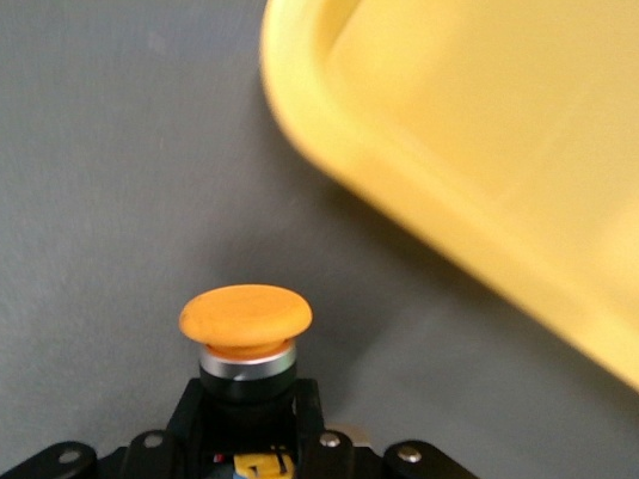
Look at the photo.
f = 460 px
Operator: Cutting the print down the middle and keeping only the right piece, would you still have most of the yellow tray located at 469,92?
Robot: yes
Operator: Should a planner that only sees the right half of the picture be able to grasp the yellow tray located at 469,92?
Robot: yes
